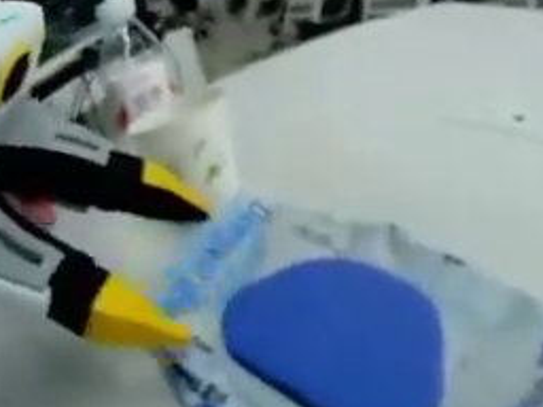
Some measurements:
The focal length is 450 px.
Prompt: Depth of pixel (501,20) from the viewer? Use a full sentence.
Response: From where the picture was taken, pixel (501,20) is about 690 millimeters away.

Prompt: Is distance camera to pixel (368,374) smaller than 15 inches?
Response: Yes

